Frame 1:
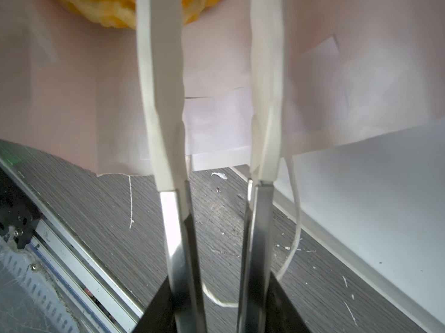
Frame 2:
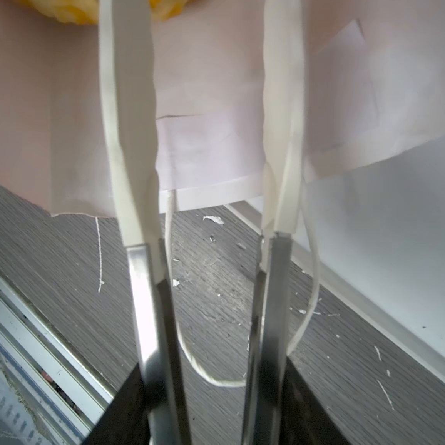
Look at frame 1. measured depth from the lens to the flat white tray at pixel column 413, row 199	150 mm.
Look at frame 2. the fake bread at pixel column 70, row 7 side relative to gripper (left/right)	Left.
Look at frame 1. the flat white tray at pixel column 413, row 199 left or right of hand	Right.
